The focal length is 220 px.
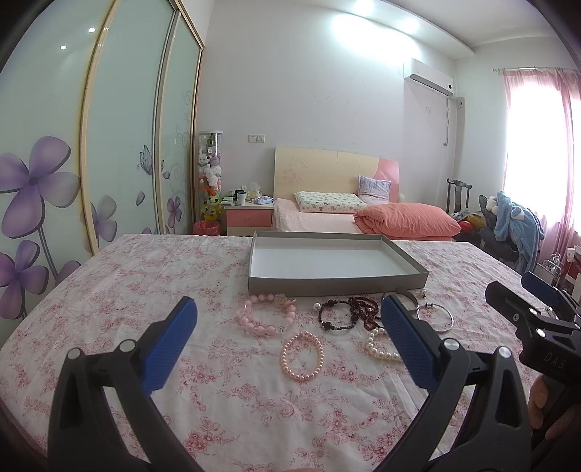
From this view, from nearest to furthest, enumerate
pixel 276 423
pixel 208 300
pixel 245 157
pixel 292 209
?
pixel 276 423, pixel 208 300, pixel 292 209, pixel 245 157

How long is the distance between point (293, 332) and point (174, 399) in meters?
0.17

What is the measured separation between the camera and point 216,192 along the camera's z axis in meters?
2.16

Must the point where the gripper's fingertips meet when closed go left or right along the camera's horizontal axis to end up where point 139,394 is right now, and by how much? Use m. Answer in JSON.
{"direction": "left", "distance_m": 0.042}

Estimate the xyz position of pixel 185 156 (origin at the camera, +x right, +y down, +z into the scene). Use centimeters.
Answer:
(-103.1, -79.7, 194.2)

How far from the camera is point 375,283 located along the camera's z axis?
346 mm

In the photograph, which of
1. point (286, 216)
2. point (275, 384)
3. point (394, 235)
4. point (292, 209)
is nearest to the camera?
point (275, 384)

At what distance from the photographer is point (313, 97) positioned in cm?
209.1

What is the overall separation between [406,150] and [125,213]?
296.9 cm

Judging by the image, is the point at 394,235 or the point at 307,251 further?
the point at 394,235

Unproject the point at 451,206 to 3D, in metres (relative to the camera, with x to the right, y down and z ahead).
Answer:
(2.104, -0.392, 2.320)

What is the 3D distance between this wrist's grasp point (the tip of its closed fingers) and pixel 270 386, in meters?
0.13

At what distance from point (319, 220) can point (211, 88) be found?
6.022 ft

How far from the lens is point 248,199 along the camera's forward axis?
2199 millimetres

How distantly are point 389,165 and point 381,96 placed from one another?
892mm

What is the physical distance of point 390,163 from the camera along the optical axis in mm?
2387

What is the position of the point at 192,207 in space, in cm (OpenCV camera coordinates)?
(-106.8, -32.0, 227.2)

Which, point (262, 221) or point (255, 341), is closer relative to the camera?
point (255, 341)

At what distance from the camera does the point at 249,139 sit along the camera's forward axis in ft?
7.15

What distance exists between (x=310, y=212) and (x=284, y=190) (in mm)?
499

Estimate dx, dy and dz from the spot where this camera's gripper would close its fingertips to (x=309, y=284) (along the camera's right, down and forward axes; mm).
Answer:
(31, 37, 201)

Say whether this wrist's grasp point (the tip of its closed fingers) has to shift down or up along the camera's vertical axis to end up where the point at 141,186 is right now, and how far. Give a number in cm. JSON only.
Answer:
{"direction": "up", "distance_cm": 36.3}

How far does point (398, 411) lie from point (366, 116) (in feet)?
8.93

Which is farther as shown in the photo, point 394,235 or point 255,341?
point 394,235

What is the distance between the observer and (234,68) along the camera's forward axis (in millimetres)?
1864

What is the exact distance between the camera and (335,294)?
1.135 ft

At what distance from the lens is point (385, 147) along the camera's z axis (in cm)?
237.5
